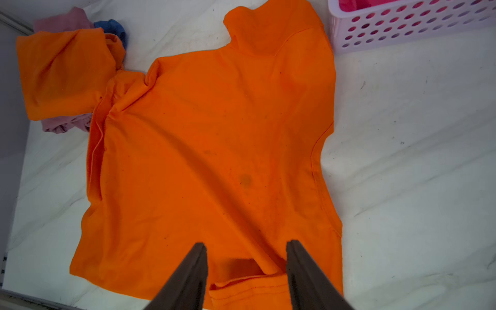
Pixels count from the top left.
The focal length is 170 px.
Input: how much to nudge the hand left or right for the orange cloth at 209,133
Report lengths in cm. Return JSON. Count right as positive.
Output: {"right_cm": -6.8}
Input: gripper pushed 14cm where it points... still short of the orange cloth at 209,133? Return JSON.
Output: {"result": true}
